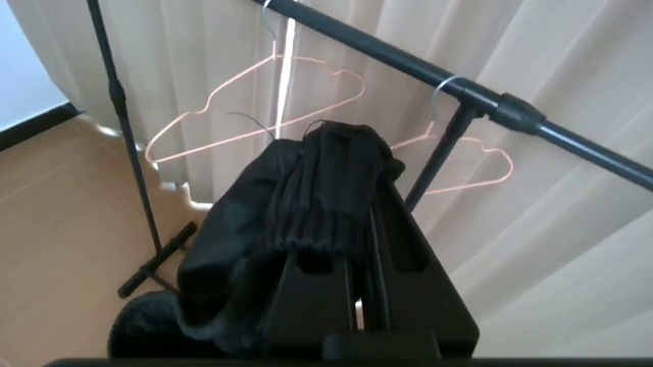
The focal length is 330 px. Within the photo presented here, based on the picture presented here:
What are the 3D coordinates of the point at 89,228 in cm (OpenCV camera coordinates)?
(-99.9, 19.7, 140.0)

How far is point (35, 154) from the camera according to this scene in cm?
158.2

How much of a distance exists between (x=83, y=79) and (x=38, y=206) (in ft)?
1.945

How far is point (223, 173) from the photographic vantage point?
1.223 m

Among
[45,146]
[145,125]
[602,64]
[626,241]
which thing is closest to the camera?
[602,64]

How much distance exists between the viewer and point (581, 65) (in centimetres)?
53.9

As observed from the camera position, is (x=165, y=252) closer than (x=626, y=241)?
No

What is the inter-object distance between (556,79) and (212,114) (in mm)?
887

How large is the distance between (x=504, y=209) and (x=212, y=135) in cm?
87.9

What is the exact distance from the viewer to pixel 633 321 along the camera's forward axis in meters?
0.762

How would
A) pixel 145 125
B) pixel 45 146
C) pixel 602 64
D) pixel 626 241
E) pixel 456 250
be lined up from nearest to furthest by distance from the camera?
1. pixel 602 64
2. pixel 626 241
3. pixel 456 250
4. pixel 145 125
5. pixel 45 146

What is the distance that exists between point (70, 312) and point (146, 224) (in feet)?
1.380

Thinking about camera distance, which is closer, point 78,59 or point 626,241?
point 626,241

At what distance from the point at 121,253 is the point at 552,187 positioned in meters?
1.499

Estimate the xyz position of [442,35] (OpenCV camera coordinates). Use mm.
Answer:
(218, -273, 614)

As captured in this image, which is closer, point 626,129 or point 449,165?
point 626,129

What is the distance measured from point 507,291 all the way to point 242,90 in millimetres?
927

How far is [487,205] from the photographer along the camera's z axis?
0.778 metres

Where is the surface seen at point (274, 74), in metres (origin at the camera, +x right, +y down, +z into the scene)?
(-0.125, -0.271, 0.837)

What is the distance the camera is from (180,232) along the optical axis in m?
1.444

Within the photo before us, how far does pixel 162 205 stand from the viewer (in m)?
1.545

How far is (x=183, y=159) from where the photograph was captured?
142.5cm

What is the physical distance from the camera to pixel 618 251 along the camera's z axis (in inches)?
26.43
